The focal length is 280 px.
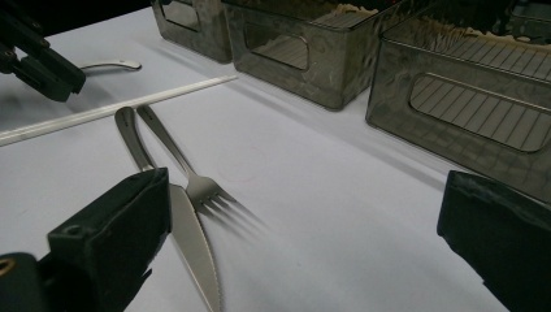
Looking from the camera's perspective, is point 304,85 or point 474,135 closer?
point 474,135

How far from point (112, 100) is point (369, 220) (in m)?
0.290

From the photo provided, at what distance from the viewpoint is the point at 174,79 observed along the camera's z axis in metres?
0.330

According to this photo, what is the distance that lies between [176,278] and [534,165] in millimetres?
231

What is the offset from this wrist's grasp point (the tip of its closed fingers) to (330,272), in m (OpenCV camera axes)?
(0.023, 0.060, 0.048)

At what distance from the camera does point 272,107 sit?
0.279 metres

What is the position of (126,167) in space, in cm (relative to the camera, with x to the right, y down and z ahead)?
(-12.3, 0.9, 23.3)

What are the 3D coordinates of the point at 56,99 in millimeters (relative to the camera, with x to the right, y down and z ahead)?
(-212, -55, 271)

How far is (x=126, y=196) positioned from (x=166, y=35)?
0.397 m

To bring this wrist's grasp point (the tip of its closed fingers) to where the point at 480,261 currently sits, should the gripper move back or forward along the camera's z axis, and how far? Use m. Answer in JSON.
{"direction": "back", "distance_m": 0.040}

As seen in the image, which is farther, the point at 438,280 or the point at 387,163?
the point at 387,163

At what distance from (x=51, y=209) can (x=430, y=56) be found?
288mm

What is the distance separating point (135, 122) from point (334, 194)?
0.201 metres

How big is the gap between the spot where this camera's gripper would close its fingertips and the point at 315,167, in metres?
0.108

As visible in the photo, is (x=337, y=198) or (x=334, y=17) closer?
(x=337, y=198)

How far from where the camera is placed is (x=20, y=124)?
28.9 cm

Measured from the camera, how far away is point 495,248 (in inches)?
2.66

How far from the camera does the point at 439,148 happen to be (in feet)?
0.701

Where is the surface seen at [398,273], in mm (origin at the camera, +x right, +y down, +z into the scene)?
(69, 66, 157)

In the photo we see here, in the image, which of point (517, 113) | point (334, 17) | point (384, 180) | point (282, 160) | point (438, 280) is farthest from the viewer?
point (334, 17)

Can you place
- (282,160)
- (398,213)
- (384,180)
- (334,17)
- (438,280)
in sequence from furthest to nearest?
1. (334,17)
2. (282,160)
3. (384,180)
4. (398,213)
5. (438,280)

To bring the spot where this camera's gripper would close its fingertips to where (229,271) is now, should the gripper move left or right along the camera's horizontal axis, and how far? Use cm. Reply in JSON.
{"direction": "left", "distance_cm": 3.6}

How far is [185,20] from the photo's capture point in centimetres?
35.3

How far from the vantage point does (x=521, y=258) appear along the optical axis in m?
0.062

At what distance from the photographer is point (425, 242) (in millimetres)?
168

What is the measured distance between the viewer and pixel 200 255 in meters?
0.171

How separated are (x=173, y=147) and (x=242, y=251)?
4.67 inches
